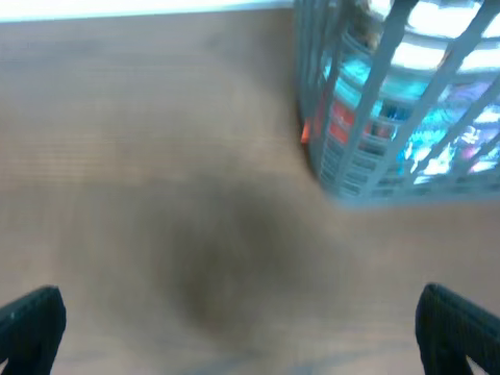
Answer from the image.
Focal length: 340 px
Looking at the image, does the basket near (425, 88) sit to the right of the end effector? yep
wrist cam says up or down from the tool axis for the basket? up
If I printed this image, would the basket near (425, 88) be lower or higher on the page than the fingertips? higher
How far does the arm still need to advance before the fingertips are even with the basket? ~12.9cm
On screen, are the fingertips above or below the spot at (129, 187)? below
